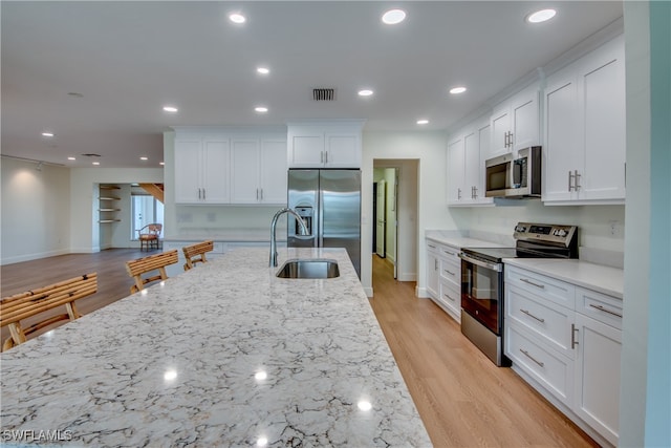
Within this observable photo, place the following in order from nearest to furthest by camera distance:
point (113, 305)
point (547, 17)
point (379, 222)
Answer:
point (113, 305) < point (547, 17) < point (379, 222)

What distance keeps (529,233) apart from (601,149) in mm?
1173

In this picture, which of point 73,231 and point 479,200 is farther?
point 73,231

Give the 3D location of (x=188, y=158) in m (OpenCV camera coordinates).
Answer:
(-2.10, -0.92, 4.67)

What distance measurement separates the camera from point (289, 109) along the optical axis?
3.79 m

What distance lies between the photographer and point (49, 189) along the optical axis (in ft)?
27.7

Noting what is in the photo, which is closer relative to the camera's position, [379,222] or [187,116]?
[187,116]

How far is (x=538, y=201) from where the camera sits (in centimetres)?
317

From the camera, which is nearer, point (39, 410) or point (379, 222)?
point (39, 410)

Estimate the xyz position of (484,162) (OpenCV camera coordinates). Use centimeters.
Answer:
(165, -68, 362)

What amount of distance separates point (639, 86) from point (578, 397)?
66.8 inches

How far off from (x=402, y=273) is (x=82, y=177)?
29.8 ft

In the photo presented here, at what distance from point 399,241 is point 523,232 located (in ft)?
9.14

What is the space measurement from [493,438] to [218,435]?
6.43 ft

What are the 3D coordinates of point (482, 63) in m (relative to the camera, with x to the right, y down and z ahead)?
(1.16, -1.27, 2.59)

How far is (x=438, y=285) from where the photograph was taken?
14.1 ft

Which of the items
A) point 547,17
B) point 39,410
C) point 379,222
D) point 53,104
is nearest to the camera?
point 39,410

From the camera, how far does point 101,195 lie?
391 inches

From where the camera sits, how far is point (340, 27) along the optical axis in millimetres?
2076

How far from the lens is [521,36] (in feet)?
7.15

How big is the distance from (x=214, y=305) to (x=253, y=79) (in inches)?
92.3

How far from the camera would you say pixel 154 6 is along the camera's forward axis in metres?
1.88

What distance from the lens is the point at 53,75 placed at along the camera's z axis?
2.82 meters
